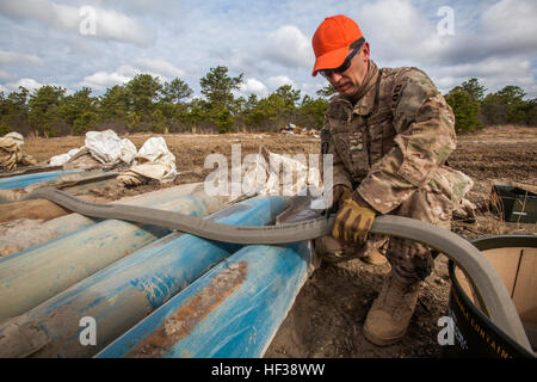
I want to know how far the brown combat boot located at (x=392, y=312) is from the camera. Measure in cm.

Approximately 117.2 cm.

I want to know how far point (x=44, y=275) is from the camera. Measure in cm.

Approximately 102.5 cm.

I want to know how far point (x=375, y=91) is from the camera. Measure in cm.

Approximately 133.1 cm.

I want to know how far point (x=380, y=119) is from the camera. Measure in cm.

Approximately 132.7 cm.

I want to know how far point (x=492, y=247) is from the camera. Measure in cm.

Approximately 104.8 cm.

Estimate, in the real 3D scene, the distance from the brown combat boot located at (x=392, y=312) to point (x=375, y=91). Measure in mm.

Approximately 957 mm.

